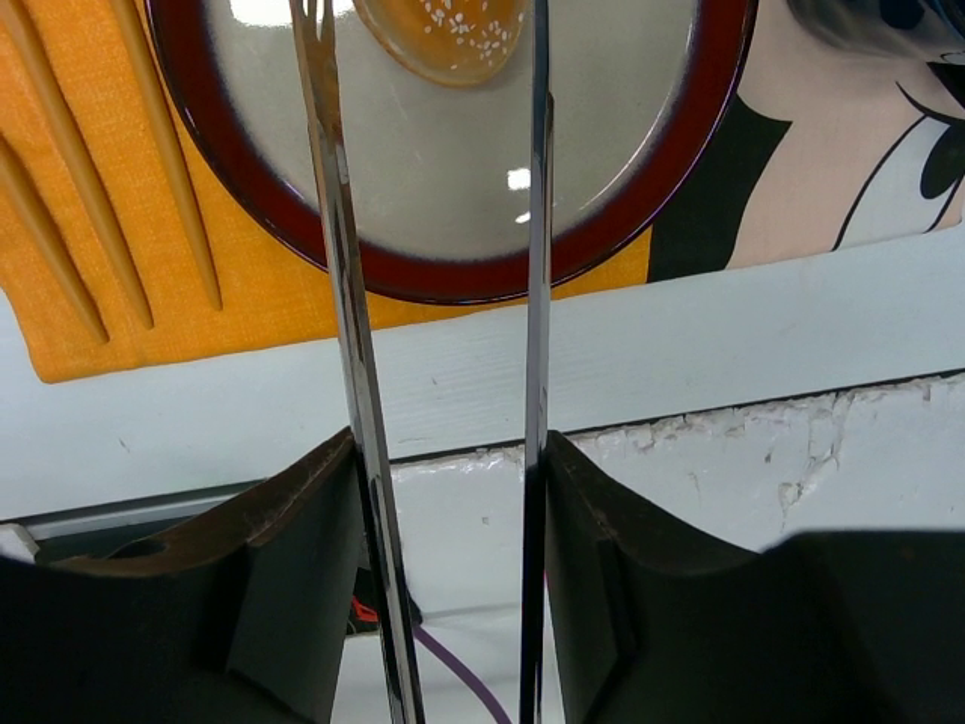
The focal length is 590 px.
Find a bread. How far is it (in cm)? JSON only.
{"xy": [445, 36], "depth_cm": 20.6}
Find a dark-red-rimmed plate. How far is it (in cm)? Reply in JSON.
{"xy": [436, 181], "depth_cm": 23.2}
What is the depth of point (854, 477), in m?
0.33
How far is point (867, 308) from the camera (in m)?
0.28
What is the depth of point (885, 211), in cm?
25.2
